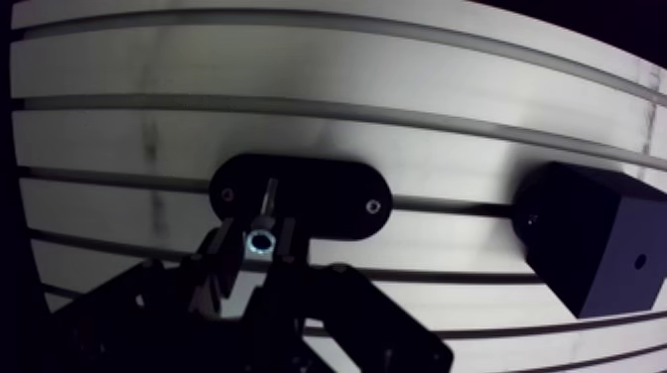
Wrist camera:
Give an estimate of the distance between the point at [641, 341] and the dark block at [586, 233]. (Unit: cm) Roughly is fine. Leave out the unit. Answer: 25
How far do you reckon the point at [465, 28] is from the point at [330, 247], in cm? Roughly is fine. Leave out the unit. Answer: 15
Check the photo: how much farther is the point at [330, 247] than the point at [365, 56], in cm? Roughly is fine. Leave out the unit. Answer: 4
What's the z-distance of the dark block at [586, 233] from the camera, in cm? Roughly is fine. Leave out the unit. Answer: 18
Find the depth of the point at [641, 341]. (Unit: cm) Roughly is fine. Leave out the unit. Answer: 28
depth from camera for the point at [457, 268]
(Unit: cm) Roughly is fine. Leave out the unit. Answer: 24
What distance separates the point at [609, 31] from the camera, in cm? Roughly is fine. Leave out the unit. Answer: 19
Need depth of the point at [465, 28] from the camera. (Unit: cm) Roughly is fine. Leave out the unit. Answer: 19
